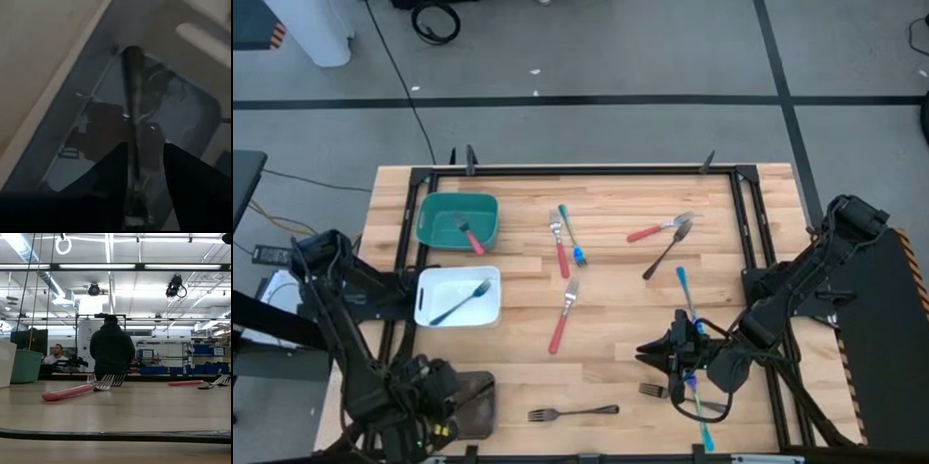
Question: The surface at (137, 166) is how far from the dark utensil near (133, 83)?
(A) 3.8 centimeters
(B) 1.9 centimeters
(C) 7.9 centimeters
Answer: C

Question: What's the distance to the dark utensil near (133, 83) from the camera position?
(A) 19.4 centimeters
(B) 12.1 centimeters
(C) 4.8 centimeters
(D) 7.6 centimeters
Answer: A

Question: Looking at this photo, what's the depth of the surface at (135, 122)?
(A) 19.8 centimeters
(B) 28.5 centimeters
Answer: A

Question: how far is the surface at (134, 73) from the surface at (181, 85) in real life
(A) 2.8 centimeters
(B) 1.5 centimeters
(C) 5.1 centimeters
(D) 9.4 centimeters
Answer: C

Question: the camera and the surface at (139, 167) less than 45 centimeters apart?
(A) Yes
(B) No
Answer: A

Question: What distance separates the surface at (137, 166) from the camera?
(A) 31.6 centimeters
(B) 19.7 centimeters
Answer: B

